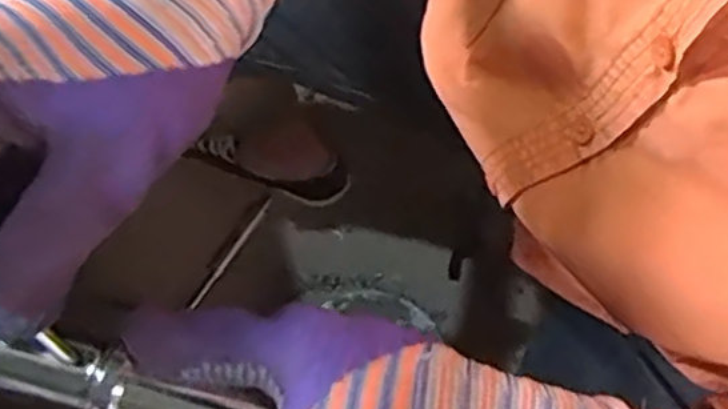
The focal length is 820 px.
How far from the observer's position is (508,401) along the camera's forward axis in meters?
0.240

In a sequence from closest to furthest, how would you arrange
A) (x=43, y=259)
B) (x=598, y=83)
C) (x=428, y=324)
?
(x=43, y=259) < (x=598, y=83) < (x=428, y=324)

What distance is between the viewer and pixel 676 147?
0.260 metres

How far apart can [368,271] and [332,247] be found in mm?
48

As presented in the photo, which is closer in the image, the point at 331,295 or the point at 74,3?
the point at 74,3

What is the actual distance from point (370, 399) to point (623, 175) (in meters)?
0.129

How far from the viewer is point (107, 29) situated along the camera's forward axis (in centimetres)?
24.4

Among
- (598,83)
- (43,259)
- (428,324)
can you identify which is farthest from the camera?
(428,324)

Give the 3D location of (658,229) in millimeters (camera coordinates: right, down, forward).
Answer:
(99, 9, 267)

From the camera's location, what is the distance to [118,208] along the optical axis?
24.4 cm

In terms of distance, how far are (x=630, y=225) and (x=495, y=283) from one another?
0.626 m

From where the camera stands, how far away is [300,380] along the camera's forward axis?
23.4 cm

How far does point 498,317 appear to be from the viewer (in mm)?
883

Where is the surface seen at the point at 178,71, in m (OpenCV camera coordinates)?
(-0.055, -0.039, 0.248)

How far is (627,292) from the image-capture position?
28.0 cm

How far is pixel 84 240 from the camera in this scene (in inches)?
9.45

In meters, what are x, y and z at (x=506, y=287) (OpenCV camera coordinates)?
(0.157, 0.092, 0.893)

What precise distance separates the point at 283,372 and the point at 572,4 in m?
0.158

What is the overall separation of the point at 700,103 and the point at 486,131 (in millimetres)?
121

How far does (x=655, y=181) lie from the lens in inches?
10.73

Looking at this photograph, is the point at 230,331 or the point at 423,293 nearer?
the point at 230,331

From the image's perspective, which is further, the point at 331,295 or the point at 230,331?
the point at 331,295
